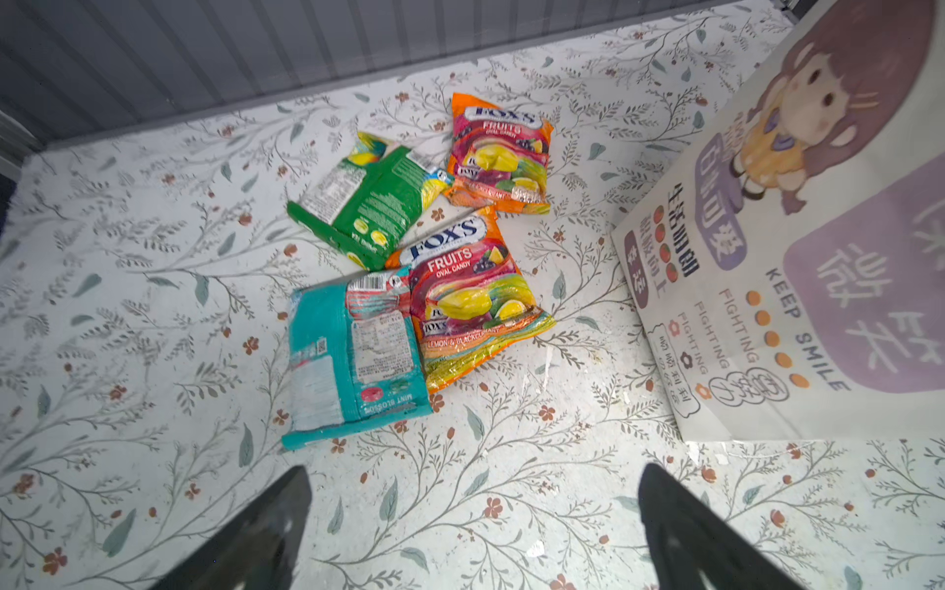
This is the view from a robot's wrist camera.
**Distance check: which is farther from the gripper's fingertips, the teal packet at pixel [356, 373] or the green packet at pixel [365, 203]?
A. the teal packet B. the green packet**
B.

**Spatially speaking, is the gripper on the right-hand side of the small packet at pixel [496, 166]?
A. Yes B. No**
B.

**Would a 30 inches advance along the gripper axis leave the fingertips short of the level of the small packet at pixel [496, 166]?
A. No B. Yes**
A.

